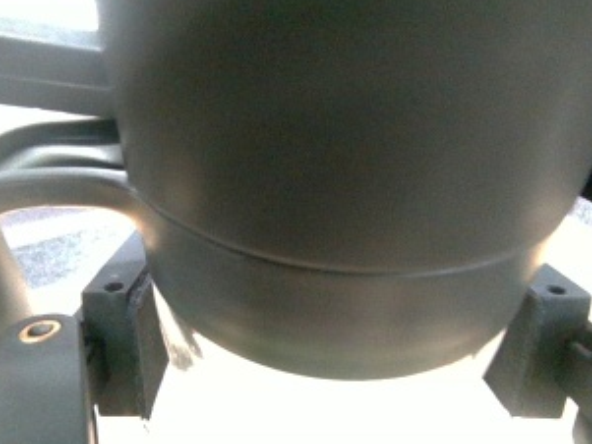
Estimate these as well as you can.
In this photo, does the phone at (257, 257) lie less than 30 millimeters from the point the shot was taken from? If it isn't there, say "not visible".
not visible

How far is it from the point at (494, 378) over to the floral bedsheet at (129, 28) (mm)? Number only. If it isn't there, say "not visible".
not visible

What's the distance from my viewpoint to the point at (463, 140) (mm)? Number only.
47

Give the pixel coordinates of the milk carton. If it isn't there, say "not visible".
not visible

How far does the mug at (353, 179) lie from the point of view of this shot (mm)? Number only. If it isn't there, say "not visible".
50

